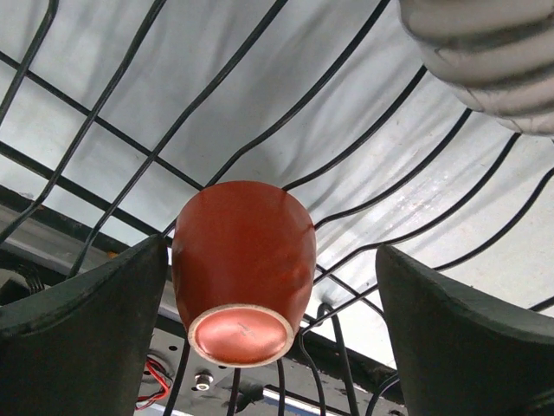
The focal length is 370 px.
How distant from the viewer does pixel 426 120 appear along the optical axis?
0.170 m

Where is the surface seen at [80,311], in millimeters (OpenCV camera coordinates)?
(-44, 23, 82)

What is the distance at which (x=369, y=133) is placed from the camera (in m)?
0.165

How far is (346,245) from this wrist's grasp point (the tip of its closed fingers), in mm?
79

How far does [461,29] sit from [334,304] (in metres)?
0.203

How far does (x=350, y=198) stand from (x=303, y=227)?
61 millimetres

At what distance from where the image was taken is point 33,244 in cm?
21.0

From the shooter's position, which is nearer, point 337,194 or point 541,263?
point 337,194

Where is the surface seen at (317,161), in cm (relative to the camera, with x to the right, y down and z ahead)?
(2.0, -2.2, 18.1)

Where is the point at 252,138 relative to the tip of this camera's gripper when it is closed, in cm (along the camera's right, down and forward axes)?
(-0.9, -5.1, 2.3)

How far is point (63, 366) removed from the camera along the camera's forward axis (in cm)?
7.5

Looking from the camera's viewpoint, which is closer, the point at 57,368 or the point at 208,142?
the point at 57,368

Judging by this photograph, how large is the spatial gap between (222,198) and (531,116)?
0.308ft

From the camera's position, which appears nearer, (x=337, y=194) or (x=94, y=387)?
(x=94, y=387)

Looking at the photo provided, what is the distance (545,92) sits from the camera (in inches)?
2.76

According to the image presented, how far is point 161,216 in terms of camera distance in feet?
0.655

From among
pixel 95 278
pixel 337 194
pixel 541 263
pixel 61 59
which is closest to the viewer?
pixel 95 278

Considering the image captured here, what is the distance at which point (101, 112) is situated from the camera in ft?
0.537

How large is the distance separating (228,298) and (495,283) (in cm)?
19.9

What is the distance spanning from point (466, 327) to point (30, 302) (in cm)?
9.8

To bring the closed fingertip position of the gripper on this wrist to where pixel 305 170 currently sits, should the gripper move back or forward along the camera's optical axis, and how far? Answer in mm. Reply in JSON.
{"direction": "forward", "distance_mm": 34}

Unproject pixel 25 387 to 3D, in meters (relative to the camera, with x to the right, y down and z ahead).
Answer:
(-0.044, 0.031, 0.064)

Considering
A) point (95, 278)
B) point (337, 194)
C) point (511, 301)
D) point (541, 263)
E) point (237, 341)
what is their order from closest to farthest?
point (95, 278), point (237, 341), point (337, 194), point (541, 263), point (511, 301)

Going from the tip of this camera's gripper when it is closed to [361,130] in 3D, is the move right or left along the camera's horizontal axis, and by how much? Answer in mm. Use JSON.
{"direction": "right", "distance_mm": 41}

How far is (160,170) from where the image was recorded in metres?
0.182

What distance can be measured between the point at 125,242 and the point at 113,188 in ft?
0.118

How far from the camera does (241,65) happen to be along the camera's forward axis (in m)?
0.153
